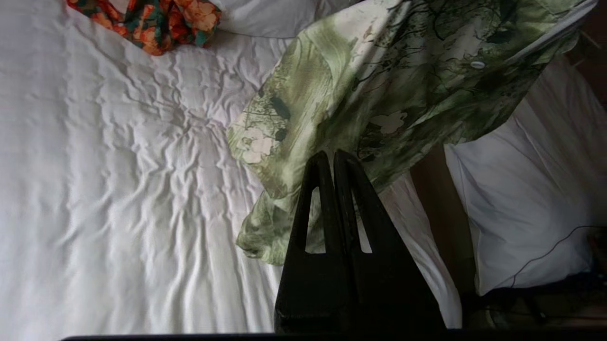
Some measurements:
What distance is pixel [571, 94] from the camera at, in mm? 1756
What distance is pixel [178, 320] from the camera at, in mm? 589
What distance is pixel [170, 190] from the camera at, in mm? 705
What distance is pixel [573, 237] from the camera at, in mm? 1149
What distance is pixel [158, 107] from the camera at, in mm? 790
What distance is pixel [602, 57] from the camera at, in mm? 1963
